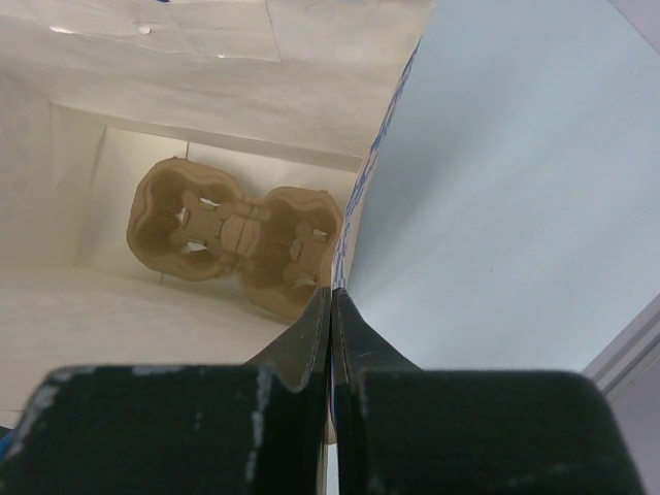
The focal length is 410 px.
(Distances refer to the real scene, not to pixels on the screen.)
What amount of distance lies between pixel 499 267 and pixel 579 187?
12.2cm

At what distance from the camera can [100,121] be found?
37.1 cm

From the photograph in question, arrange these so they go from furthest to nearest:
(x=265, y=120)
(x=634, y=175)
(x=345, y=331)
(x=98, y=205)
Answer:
(x=634, y=175) → (x=98, y=205) → (x=265, y=120) → (x=345, y=331)

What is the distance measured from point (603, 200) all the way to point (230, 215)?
0.385 metres

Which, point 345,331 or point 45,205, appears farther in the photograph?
point 45,205

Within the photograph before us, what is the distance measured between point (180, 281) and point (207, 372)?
0.387 metres

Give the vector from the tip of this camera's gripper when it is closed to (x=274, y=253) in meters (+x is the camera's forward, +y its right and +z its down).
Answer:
(0.210, -0.049, -0.009)

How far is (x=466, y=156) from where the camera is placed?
0.420 metres

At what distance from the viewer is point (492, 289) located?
0.416 metres

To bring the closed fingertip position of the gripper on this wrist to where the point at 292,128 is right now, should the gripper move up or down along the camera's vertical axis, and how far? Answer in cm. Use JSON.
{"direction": "up", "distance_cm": 10.7}

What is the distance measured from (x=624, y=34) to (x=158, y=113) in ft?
1.592

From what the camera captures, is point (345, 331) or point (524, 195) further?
point (524, 195)

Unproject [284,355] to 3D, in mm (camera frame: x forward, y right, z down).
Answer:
(85, -10, 23)

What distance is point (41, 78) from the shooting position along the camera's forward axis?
0.292 metres

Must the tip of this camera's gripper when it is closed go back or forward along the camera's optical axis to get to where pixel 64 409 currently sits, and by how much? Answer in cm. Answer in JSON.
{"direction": "back", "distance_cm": 11.7}

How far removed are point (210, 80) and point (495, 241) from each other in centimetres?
31.0

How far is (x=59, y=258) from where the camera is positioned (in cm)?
35.5

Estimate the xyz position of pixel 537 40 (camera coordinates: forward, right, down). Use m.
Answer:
(0.428, 0.221, -0.217)

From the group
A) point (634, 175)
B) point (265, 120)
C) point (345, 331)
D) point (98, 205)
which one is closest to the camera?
point (345, 331)

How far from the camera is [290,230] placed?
1.182ft

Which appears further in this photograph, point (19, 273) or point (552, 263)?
point (552, 263)

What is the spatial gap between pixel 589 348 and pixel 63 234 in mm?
529

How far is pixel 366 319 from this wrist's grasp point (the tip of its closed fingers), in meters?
0.271

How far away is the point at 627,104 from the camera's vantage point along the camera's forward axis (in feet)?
1.405

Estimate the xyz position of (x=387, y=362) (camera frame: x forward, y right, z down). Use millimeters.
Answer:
(81, 11, 24)

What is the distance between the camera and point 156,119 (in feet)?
1.137

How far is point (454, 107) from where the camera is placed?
42.2cm
